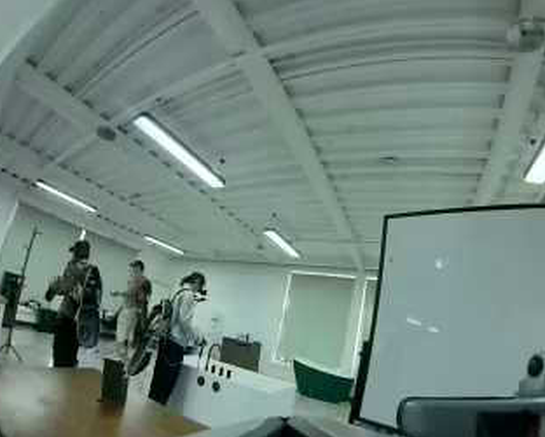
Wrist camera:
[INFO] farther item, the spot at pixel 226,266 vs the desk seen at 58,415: The spot at pixel 226,266.
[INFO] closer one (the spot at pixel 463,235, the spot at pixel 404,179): The spot at pixel 463,235.
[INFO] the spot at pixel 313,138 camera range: 2.54 m.
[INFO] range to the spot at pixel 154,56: 1.98 m.
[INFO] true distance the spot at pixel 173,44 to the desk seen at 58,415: 2.33 m.
